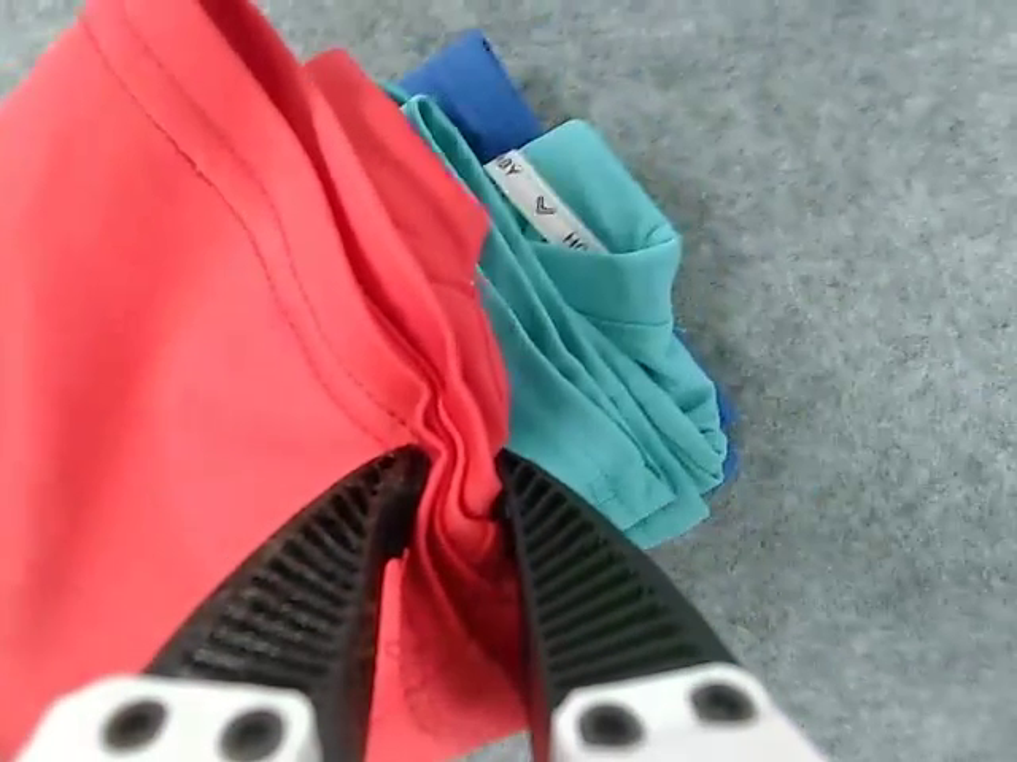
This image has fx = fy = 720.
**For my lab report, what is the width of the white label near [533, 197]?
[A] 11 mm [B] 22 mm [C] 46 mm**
A

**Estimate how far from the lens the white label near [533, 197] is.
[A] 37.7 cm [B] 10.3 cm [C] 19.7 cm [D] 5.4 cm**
C

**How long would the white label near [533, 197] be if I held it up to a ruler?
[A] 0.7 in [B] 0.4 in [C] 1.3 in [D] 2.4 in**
C

